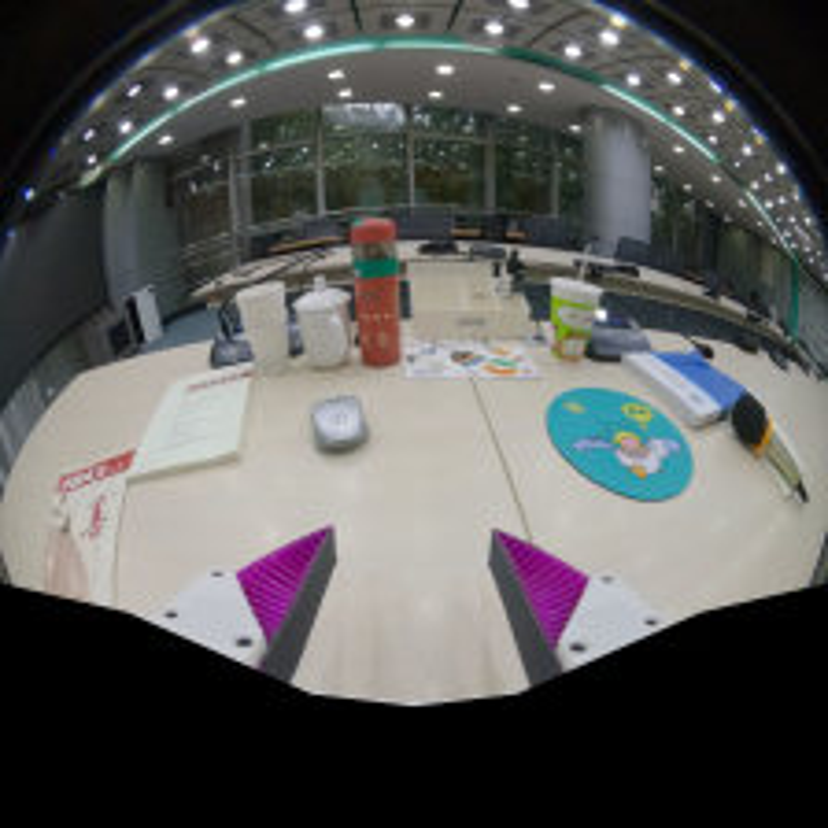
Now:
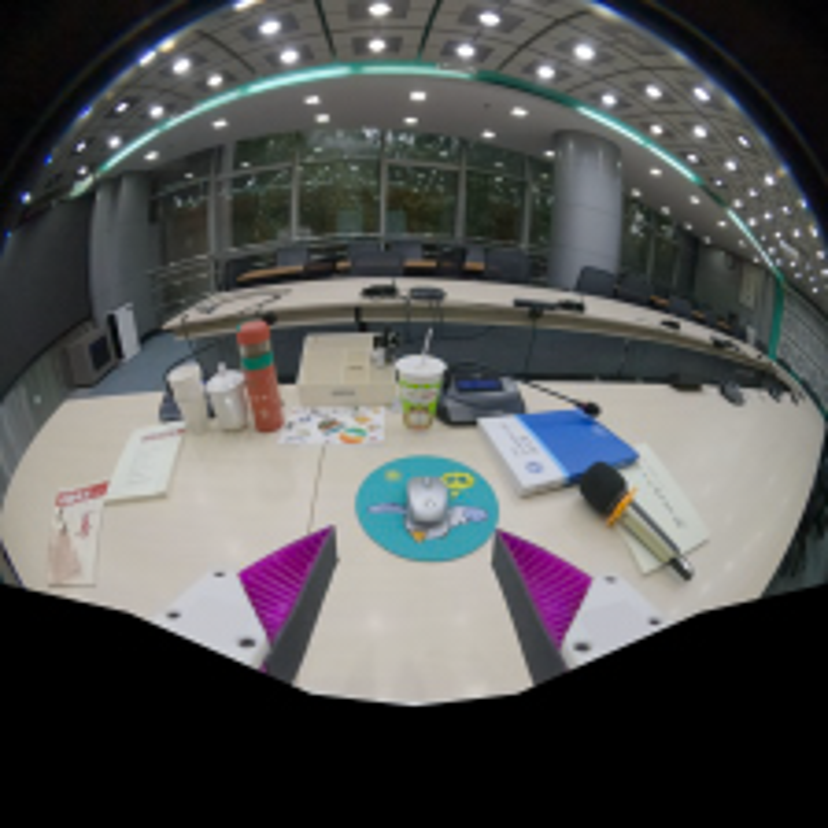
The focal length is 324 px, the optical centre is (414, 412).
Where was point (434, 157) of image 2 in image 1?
[457, 131]
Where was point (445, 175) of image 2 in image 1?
[468, 150]
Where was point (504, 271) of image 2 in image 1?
[546, 239]
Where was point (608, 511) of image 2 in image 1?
[756, 442]
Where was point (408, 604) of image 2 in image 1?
[664, 552]
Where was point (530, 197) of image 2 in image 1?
[556, 171]
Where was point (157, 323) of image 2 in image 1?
[179, 305]
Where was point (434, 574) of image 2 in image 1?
[670, 513]
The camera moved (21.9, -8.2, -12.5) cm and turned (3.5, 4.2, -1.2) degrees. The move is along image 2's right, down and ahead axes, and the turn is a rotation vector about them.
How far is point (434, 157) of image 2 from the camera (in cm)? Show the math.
Same point in image 1: (457, 131)
Lens distortion: too large to triangulate
Depth ≈ 403.7 cm
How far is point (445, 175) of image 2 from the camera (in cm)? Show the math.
Same point in image 1: (468, 150)
Lens distortion: too large to triangulate
Depth ≈ 427.2 cm
